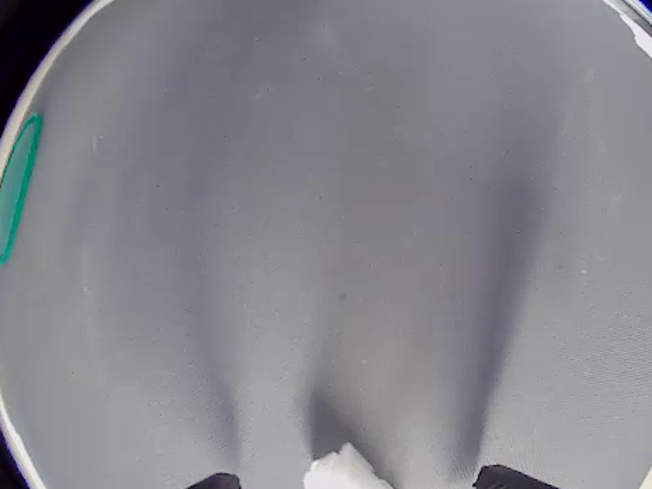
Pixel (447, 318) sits 83mm from the camera.
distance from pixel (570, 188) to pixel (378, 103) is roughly 51mm
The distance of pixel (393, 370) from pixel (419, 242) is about 28mm.
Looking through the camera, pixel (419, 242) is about 84mm away.
